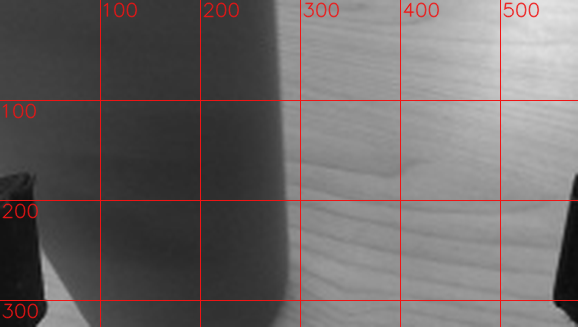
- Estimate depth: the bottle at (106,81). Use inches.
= 4.3
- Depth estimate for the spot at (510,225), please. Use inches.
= 8.9
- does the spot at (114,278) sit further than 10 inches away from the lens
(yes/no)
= no
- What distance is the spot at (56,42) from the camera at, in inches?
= 4.0
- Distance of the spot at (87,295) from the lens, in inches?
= 6.5
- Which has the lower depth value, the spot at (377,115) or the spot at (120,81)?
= spot at (120,81)
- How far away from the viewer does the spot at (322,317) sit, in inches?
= 8.0
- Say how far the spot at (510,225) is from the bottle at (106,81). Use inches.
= 6.6
